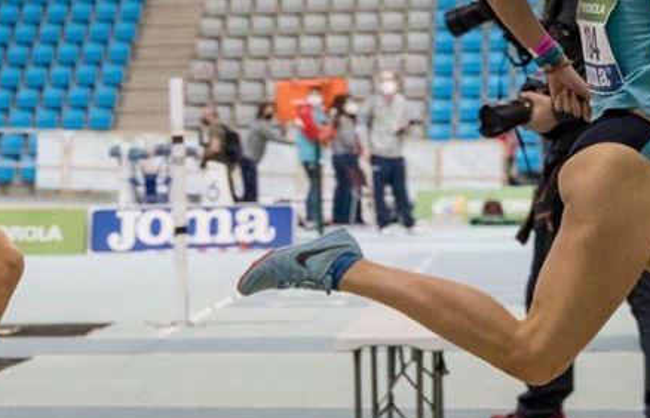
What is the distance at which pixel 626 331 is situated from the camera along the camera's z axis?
905 centimetres

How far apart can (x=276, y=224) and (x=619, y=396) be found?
741cm

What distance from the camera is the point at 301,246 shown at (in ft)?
11.6

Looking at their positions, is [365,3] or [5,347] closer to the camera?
[5,347]

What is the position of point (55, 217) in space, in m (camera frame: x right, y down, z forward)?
(-2.28, 0.07, 13.22)

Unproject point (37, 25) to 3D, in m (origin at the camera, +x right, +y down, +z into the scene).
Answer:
(-5.08, -3.24, 27.53)

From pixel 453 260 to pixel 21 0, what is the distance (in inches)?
636

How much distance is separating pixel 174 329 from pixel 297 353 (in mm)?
1299

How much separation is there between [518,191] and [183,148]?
10954 mm

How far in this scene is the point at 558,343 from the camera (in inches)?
129

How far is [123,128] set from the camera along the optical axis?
25243 millimetres

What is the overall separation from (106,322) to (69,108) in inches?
630

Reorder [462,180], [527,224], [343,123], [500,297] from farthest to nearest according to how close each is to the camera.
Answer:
[462,180] → [343,123] → [500,297] → [527,224]

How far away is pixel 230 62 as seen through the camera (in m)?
25.2

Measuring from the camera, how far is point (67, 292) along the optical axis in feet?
38.5

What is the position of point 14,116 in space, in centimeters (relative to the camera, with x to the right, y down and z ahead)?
(-500, -149, 2503)

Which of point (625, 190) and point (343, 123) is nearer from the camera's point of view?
point (625, 190)

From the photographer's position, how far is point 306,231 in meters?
18.3

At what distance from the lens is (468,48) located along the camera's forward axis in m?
25.2

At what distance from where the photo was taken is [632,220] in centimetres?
319

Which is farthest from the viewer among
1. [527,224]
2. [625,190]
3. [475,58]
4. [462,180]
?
[475,58]

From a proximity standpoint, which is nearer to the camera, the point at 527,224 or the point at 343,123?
the point at 527,224

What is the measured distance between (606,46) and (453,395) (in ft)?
12.6
